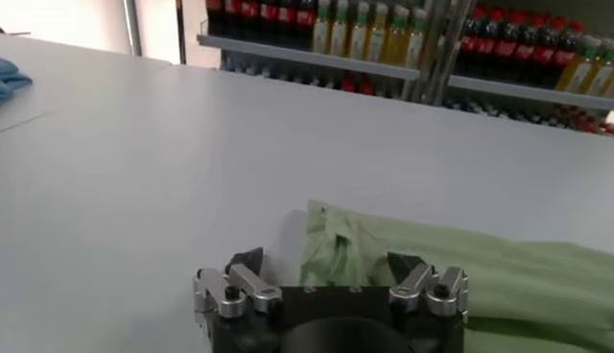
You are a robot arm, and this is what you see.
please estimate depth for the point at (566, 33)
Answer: ~1136 mm
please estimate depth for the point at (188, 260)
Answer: ~227 mm
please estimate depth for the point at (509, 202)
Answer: ~341 mm
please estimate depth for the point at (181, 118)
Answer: ~418 mm
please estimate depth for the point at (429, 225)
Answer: ~271 mm
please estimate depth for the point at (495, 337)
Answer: ~199 mm
